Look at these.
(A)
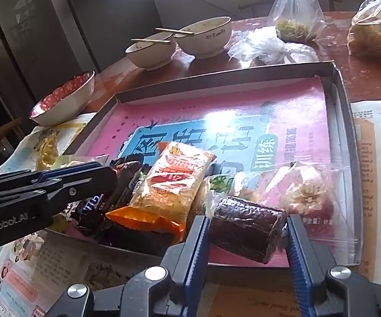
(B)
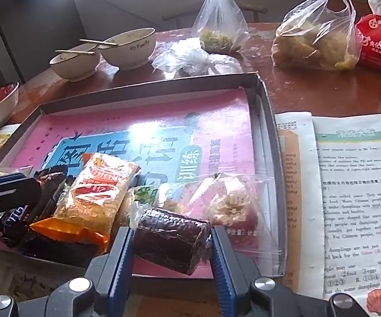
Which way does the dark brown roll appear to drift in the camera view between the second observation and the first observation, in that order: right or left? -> right
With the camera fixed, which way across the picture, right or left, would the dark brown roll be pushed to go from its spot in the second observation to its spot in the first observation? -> right
